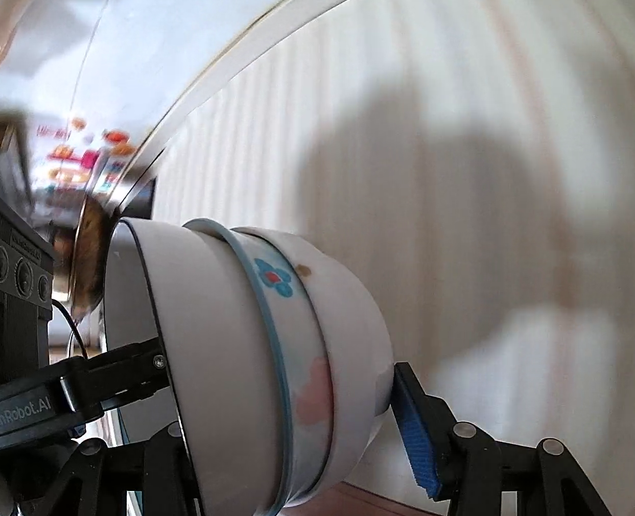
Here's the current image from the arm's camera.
> The surface at 292,421 and the surface at 407,53: which one is nearer to the camera?
surface at 292,421
> Let me know the depth of the surface at 75,167. [cm]
61.8
> What is the depth value of the surface at 560,228, in cm?
12.3
> Which one's nearer, the surface at 381,400 or the surface at 485,483?
surface at 485,483
> How far away does the surface at 512,327 sit from the point where this was shot, in cm?
13.6
> For the log: distance between the surface at 560,228 and the surface at 381,400, in cm?
12.3
